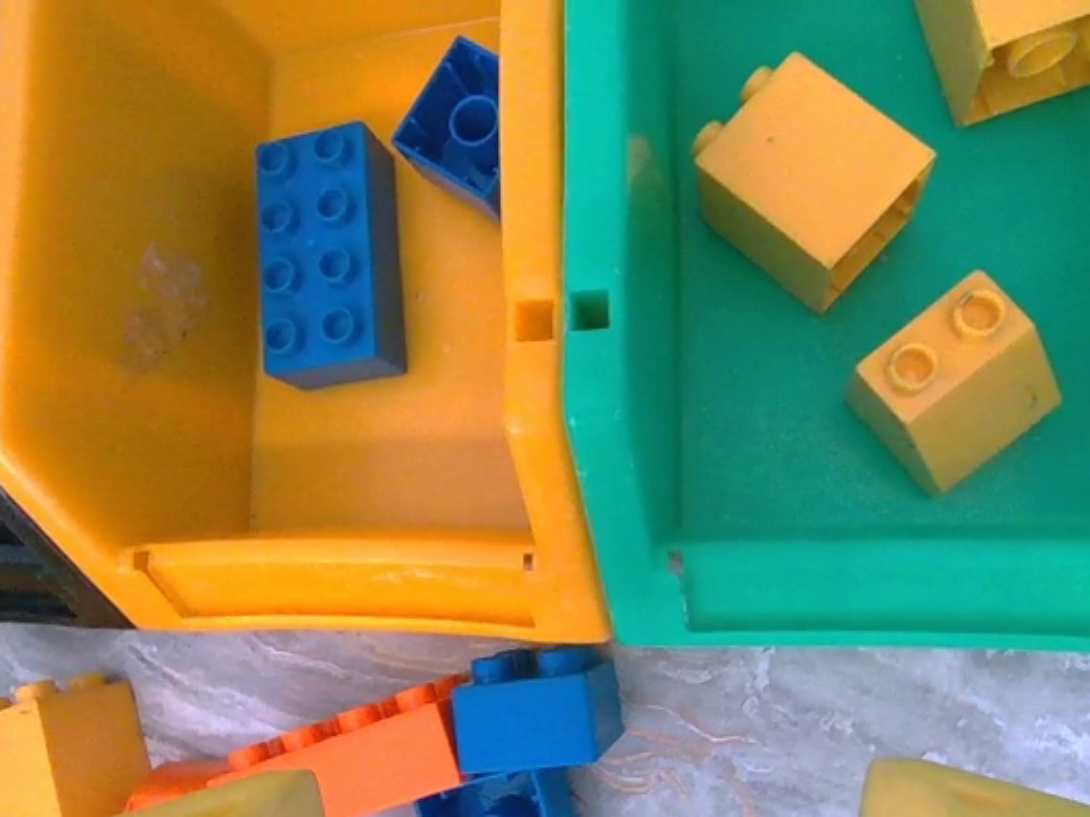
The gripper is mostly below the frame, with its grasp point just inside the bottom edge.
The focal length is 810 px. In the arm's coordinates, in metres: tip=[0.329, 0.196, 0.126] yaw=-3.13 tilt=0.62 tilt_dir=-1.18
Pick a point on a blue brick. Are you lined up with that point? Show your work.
Blue brick: pixel (536, 714)
Going straight down, the gripper lands at: (706, 697)
Gap right in the picture ≈ -0.033 m
Gap up in the picture ≈ -0.001 m
Picture right, in the arm's axes = (cos(yaw), sin(yaw)) = (cos(-3.13), sin(-3.13)) = (-1.000, -0.012)
Picture up, in the arm's axes = (-sin(yaw), cos(yaw)) = (0.012, -1.000)
Move = gap right × picture right + gap up × picture up = -0.033 × (-1.000, -0.012) + (-0.001) × (0.012, -1.000) = (0.033, 0.001) m
Goal = tip + move = (0.329, 0.196) + (0.033, 0.001) = (0.362, 0.197) m
Length of the move = √(0.033² + 0.001²) = 0.033 m
Lined up (within 0.02 m)? 0.033 ≥ 0.02, so no
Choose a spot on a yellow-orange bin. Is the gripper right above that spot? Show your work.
Yellow-orange bin: pixel (106, 414)
Going straight down, the gripper lands at: (706, 697)
Gap right in the picture ≈ -0.123 m
Gap up in the picture ≈ 0.066 m
Picture right, in the arm's axes = (cos(yaw), sin(yaw)) = (cos(-3.13), sin(-3.13)) = (-1.000, -0.012)
Picture up, in the arm's axes = (-sin(yaw), cos(yaw)) = (0.012, -1.000)
Move = gap right × picture right + gap up × picture up = -0.123 × (-1.000, -0.012) + 0.066 × (0.012, -1.000) = (0.124, -0.065) m
Goal = tip + move = (0.329, 0.196) + (0.124, -0.065) = (0.453, 0.131) m
Length of the move = √(0.124² + (-0.065)²) = 0.140 m
Lined up (within 0.02 m)? 0.140 ≥ 0.02, so no
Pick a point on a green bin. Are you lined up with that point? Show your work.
Green bin: pixel (749, 497)
Going straight down, the gripper lands at: (706, 697)
Gap right in the picture ≈ 0.013 m
Gap up in the picture ≈ 0.048 m
Picture right, in the arm's axes = (cos(yaw), sin(yaw)) = (cos(-3.13), sin(-3.13)) = (-1.000, -0.012)
Picture up, in the arm's axes = (-sin(yaw), cos(yaw)) = (0.012, -1.000)
Move = gap right × picture right + gap up × picture up = 0.013 × (-1.000, -0.012) + 0.048 × (0.012, -1.000) = (-0.012, -0.048) m
Goal = tip + move = (0.329, 0.196) + (-0.012, -0.048) = (0.317, 0.148) m
Length of the move = √((-0.012)² + (-0.048)²) = 0.049 m
Lined up (within 0.02 m)? 0.049 ≥ 0.02, so no
